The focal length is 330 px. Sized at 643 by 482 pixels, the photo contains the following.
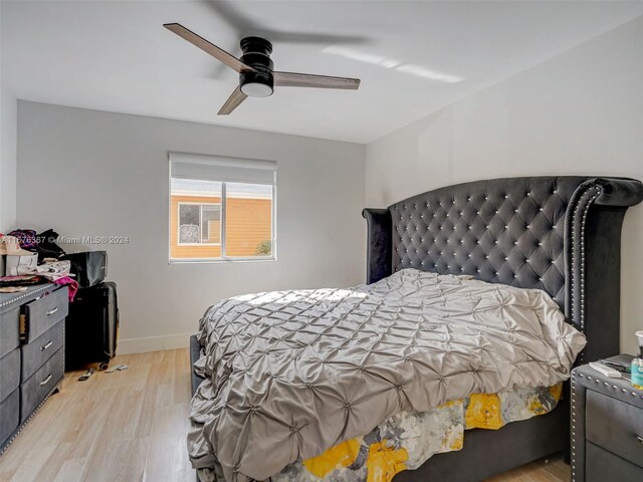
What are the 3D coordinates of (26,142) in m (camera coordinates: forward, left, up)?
(3.03, 2.73, 0.92)

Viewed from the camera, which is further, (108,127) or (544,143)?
(108,127)

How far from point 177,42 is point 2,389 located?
2.20 m

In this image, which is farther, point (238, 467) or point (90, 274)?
point (90, 274)

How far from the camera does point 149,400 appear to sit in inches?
96.7

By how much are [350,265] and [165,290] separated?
7.39 feet

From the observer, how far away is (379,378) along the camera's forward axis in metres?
1.33

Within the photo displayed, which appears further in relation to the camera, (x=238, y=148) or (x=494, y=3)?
(x=238, y=148)

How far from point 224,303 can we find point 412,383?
1.64 metres

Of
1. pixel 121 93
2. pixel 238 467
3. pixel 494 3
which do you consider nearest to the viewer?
pixel 238 467

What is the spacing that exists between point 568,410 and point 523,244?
1009mm

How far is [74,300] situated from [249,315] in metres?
1.86

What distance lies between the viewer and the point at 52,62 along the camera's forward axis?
7.66 ft

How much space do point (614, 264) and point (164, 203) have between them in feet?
12.3

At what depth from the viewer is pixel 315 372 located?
4.33ft

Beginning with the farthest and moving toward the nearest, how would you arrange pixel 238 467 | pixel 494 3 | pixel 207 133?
pixel 207 133 → pixel 494 3 → pixel 238 467

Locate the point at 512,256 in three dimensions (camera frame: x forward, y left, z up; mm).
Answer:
(2312, -1354, -110)

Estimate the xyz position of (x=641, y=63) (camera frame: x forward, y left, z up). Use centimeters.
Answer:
(179, -176, 97)

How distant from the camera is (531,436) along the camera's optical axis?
5.59 ft

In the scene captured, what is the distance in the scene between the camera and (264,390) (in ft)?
3.99

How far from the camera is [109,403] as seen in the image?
94.4 inches

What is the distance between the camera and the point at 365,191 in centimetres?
446

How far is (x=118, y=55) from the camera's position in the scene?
7.30ft
